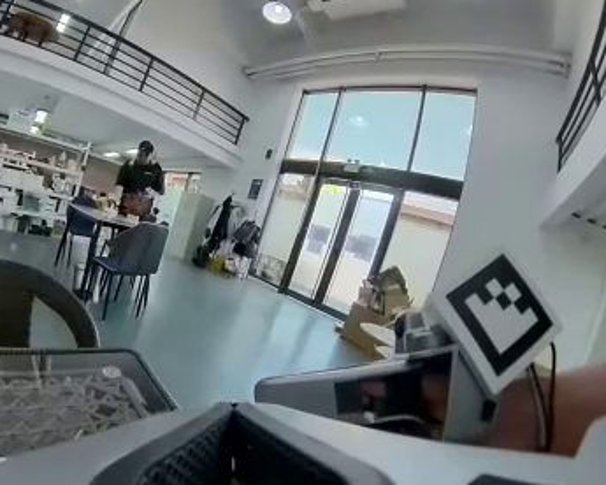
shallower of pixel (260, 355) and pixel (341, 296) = pixel (260, 355)
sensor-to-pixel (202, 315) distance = 8 feet
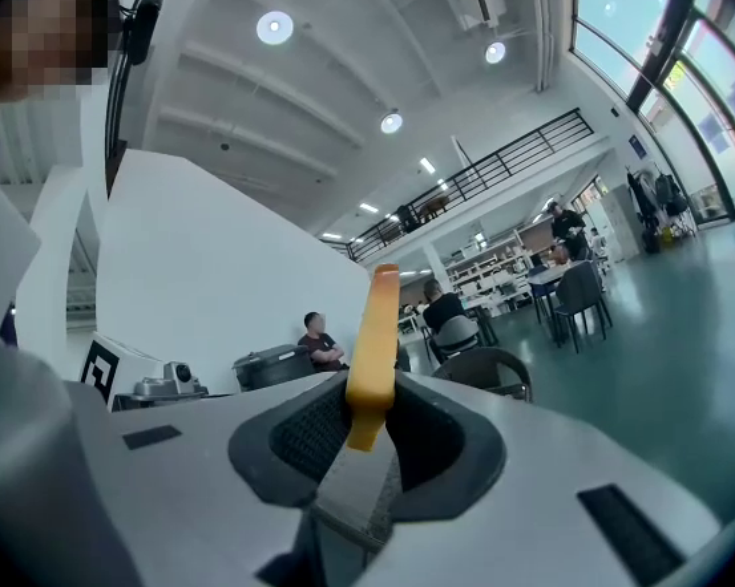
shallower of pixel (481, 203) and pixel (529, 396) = pixel (529, 396)
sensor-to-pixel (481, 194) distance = 13 feet
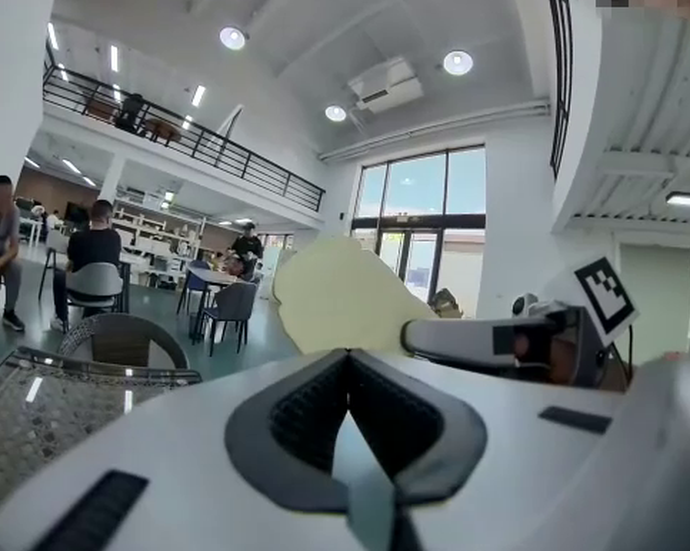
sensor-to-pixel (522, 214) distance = 10 feet
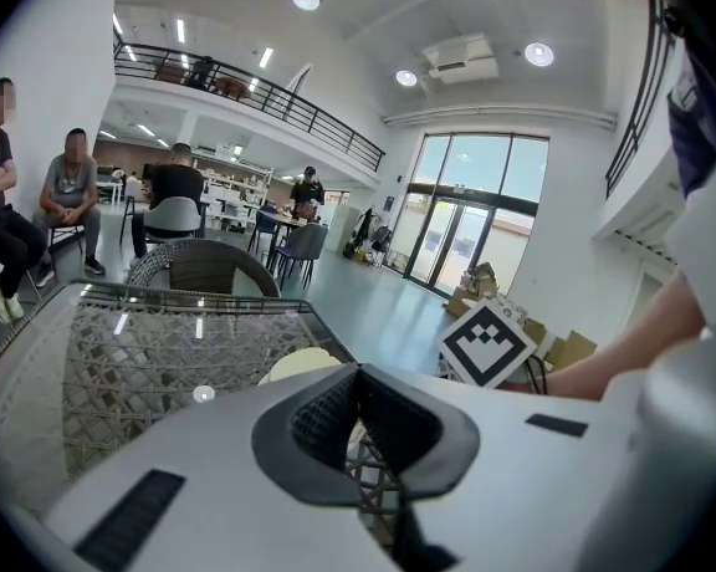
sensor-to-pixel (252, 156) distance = 15 feet
